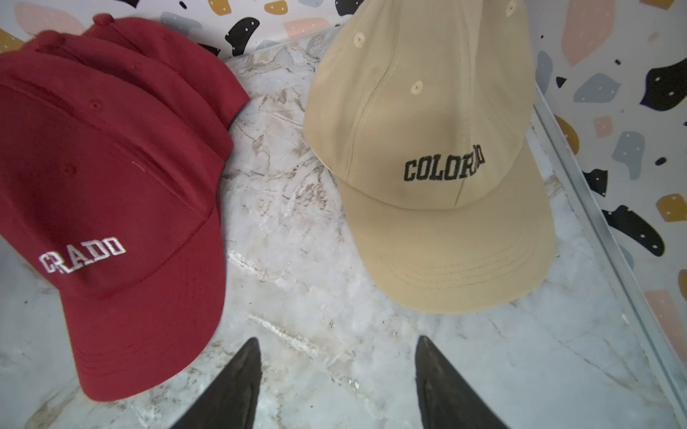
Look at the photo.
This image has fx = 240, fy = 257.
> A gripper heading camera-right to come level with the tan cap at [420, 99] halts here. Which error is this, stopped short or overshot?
stopped short
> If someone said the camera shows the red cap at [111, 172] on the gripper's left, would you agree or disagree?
agree
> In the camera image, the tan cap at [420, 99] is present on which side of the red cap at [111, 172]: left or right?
right
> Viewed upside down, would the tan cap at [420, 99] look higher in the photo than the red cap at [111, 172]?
no
